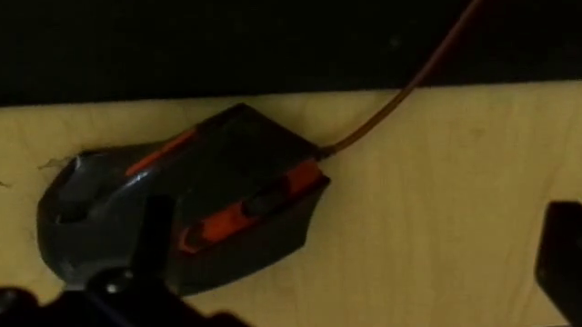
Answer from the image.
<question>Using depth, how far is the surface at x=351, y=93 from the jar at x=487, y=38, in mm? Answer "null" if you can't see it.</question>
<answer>null</answer>
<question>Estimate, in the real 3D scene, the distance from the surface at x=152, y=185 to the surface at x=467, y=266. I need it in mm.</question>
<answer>Around 151 millimeters</answer>
